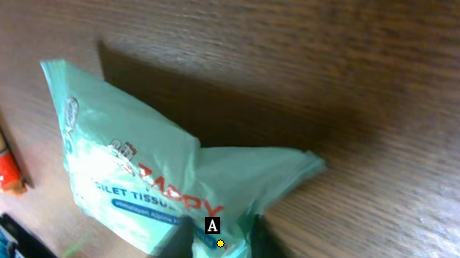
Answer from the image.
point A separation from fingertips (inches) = 0.4
